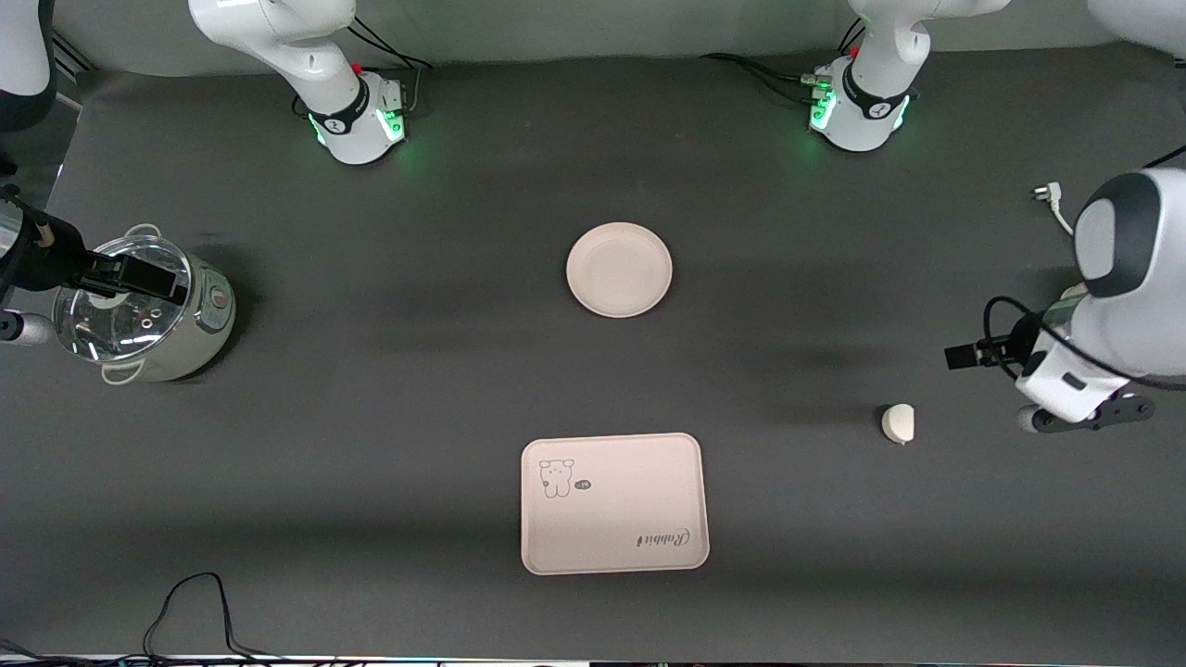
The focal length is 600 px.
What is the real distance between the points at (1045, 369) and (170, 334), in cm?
122.7
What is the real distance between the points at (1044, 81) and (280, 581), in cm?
175.2
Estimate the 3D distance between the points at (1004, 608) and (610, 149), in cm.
104.6
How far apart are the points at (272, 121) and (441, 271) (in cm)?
55.2
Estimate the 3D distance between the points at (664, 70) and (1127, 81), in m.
0.958
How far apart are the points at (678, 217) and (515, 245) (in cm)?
32.6
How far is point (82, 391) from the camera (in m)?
1.120
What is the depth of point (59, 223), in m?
0.571
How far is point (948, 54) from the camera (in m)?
1.300
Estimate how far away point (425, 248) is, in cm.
119.2
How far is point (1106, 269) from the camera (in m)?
0.516
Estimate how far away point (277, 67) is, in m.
1.029
